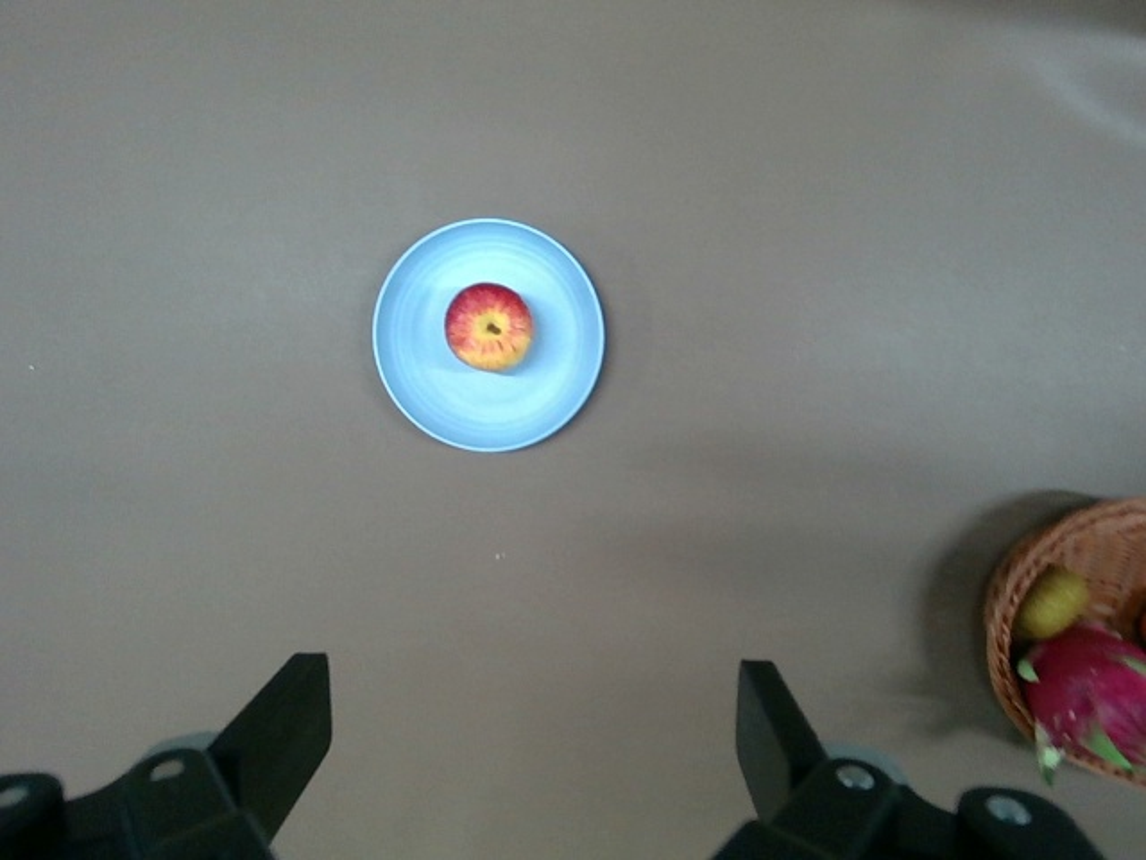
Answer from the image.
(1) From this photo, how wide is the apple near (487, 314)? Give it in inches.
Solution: 2.7 in
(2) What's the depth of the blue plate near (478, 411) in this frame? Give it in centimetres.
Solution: 62.0 cm
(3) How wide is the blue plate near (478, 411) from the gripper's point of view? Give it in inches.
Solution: 7.8 in
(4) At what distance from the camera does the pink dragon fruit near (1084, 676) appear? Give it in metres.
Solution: 0.552 m
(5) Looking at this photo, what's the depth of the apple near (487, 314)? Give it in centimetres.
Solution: 55.2 cm
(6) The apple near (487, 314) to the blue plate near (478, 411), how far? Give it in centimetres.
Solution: 10.2 cm
